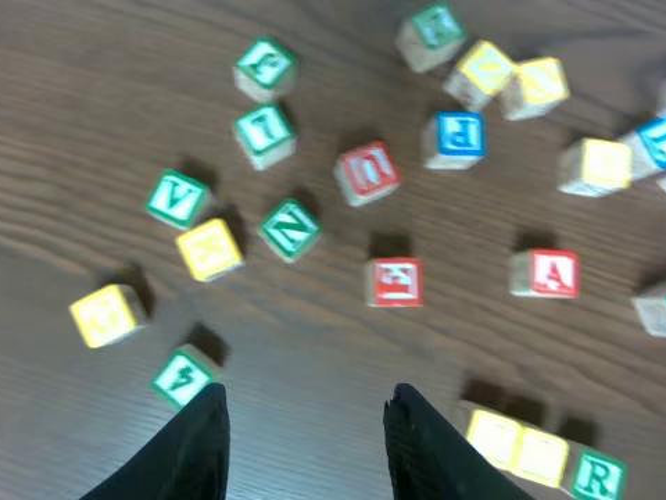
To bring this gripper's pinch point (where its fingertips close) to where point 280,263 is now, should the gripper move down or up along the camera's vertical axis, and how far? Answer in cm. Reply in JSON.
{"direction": "up", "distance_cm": 2.5}

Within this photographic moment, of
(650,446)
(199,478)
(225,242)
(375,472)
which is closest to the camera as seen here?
(199,478)

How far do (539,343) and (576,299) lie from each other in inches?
1.69

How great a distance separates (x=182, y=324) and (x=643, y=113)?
376 mm

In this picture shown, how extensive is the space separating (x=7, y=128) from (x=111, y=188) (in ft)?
0.285

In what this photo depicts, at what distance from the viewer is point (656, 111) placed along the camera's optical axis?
1.174 feet

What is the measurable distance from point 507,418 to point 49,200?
1.103ft

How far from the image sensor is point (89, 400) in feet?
0.943

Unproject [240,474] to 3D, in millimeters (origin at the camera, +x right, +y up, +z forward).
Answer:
(-61, -148, 293)

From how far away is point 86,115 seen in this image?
0.309 m

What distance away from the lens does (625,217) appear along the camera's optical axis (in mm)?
344

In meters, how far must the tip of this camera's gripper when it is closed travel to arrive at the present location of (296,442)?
0.226

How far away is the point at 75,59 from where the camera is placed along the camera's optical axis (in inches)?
12.34

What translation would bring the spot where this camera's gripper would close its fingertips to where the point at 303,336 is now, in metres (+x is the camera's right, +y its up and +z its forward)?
(-0.014, -0.025, 0.213)

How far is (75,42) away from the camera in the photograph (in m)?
0.315

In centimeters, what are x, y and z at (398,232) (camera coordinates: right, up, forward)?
(4.6, 1.2, 32.4)

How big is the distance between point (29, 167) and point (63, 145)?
0.090 ft

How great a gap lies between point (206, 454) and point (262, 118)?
249 millimetres

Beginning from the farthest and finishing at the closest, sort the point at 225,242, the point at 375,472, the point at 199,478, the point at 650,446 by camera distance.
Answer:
the point at 650,446
the point at 375,472
the point at 225,242
the point at 199,478

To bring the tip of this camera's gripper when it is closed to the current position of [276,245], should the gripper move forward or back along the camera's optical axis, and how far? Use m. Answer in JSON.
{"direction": "forward", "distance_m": 0.188}

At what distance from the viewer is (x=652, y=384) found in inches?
13.05

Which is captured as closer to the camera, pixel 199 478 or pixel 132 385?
pixel 199 478

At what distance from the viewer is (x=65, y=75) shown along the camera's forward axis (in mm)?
311

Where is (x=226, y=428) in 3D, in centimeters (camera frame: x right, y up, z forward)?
(-2.3, -3.8, 9.4)

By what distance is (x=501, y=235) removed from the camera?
0.332 m

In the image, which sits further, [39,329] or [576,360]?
[576,360]

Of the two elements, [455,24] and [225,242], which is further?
[455,24]
